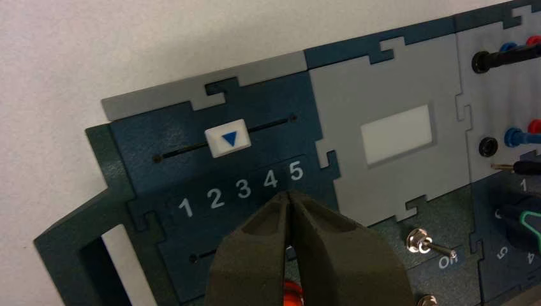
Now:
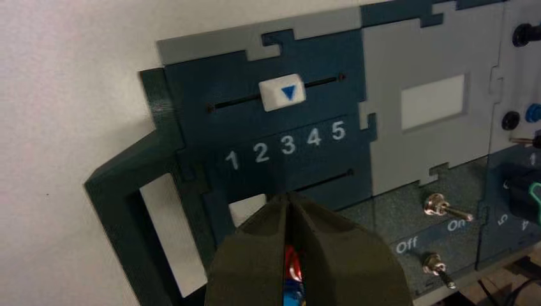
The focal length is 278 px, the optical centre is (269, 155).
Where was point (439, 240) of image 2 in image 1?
[430, 280]
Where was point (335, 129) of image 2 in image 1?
[292, 170]
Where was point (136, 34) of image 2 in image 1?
[109, 90]
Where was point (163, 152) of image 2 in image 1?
[113, 204]
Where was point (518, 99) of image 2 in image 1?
[492, 125]
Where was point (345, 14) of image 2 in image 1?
[289, 58]
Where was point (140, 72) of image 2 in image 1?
[86, 130]
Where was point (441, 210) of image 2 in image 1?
[423, 246]
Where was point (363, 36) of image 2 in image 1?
[311, 77]
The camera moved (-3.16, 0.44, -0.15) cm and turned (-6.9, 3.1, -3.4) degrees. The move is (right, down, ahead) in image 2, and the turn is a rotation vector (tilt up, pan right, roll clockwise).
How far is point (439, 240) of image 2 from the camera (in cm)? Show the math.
Same point in image 1: (430, 280)
Lens distortion: small
Corrected for the turn = (430, 280) rotated by (6.9, -3.1, 3.4) degrees = (398, 247)
Disparity in x = 398 − 439 = -41 px
Pixels from centre = 398 − 269 = 129 px
Depth = (focal length × move right − pixels from centre × move ahead) ÷ disparity = (278 × (-3.16) − 129 × (-0.15)) ÷ (-41) = (-878.48 − (-19.35)) ÷ (-41) = -859.13 ÷ (-41) = 21.0 cm
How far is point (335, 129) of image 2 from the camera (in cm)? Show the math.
Same point in image 1: (292, 170)
Lens distortion: small
Corrected for the turn = (292, 170) rotated by (6.9, -3.1, 3.4) degrees = (277, 137)
Disparity in x = 277 − 335 = -58 px
Pixels from centre = 277 − 269 = 8 px
Depth = (focal length × move right − pixels from centre × move ahead) ÷ disparity = (278 × (-3.16) − 8 × (-0.15)) ÷ (-58) = (-878.48 − (-1.2)) ÷ (-58) = -877.28 ÷ (-58) = 15.1 cm
